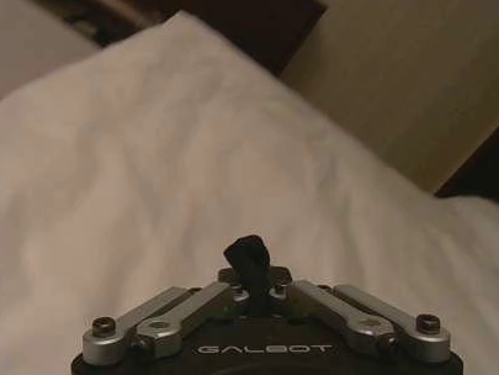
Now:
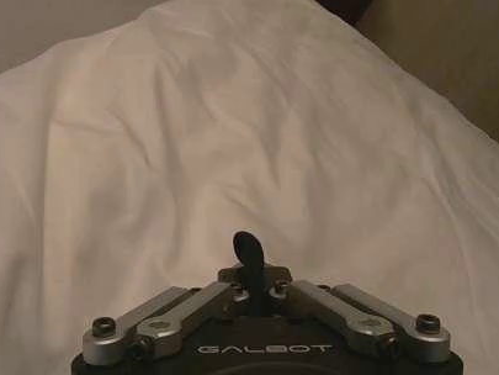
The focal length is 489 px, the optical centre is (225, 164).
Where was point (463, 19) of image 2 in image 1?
[395, 55]
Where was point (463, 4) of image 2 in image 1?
[394, 41]
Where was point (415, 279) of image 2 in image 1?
out of view
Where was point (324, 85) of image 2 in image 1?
[219, 176]
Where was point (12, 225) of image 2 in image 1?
out of view
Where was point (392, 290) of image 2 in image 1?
out of view
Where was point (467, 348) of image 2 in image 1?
out of view
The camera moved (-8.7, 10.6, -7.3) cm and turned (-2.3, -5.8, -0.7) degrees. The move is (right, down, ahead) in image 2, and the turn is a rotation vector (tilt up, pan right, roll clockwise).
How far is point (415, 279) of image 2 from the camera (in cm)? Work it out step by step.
Match in image 1: out of view, so can't triangulate
Estimated depth ≈ 37.9 cm
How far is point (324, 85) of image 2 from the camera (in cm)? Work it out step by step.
Match in image 1: (219, 176)
Lens distortion: small
Corrected for the turn = (219, 176) rotated by (2.3, 5.8, 0.7) degrees = (269, 157)
Disparity in y = 157 − 85 = 72 px
Pixels from centre = 157 − 164 = -7 px
Depth = (focal length × move down − pixels from centre × move ahead) / disparity = (489 × 10.6 − (-7) × (-7.3)) / 72 = (5183.4 − 51.1) / 72 = 5132.3 / 72 = 71.3 cm
